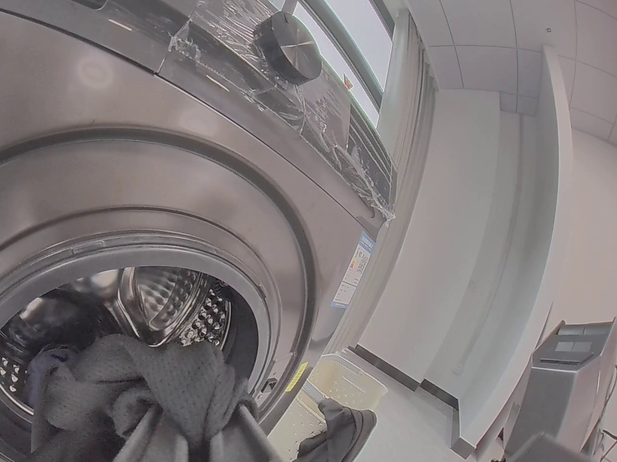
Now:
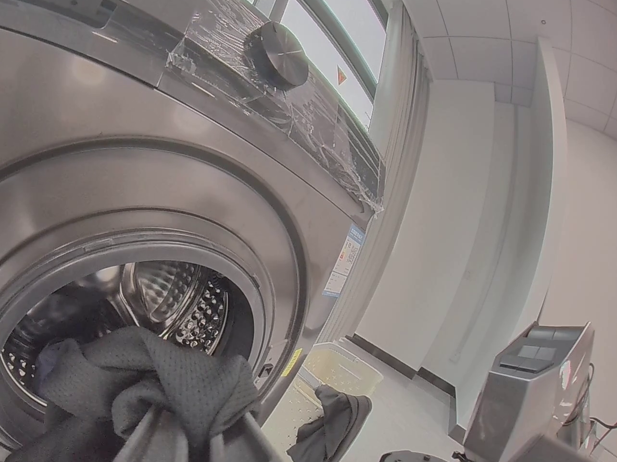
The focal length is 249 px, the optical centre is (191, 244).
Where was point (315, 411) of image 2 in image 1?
[318, 425]
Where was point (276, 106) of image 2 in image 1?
[288, 100]
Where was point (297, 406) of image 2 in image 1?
[300, 420]
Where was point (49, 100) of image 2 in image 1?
[38, 84]
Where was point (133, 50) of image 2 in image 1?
[132, 33]
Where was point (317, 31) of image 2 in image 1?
[324, 39]
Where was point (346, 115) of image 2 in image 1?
[359, 117]
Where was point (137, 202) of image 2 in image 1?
[133, 200]
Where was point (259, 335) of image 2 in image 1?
[264, 348]
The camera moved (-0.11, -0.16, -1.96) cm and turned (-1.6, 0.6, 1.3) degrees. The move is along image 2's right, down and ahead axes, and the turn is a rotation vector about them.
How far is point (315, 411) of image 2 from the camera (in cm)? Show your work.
In image 1: (318, 425)
Lens distortion: too large to triangulate
Depth ≈ 53.7 cm
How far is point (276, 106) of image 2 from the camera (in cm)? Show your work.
In image 1: (288, 100)
Lens distortion: too large to triangulate
Depth ≈ 18.5 cm
